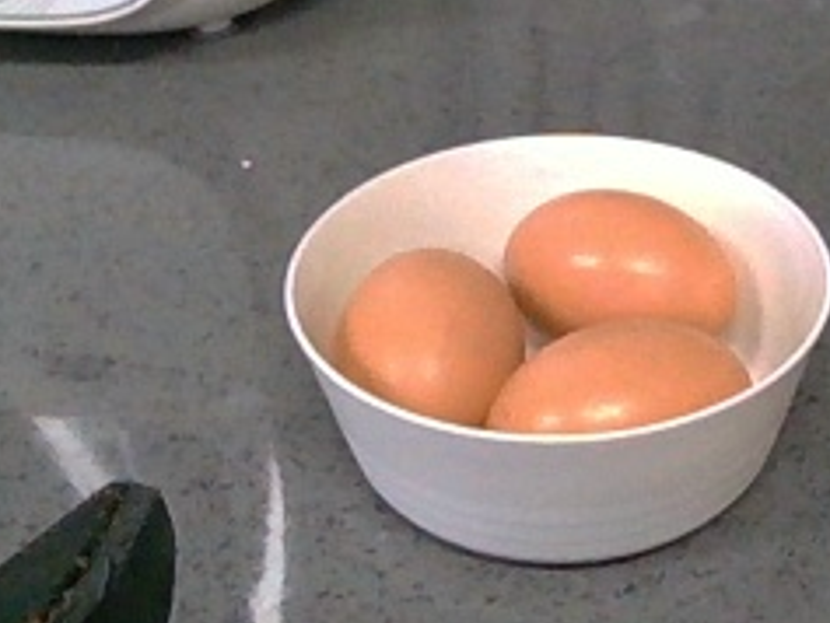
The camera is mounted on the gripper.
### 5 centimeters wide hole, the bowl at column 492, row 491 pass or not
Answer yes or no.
no

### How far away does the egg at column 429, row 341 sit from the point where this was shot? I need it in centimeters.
29.3 centimeters.

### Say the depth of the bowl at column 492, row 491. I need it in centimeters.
I'd estimate 27.1 centimeters.

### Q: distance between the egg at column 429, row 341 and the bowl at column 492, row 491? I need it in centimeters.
My estimate is 3.8 centimeters.

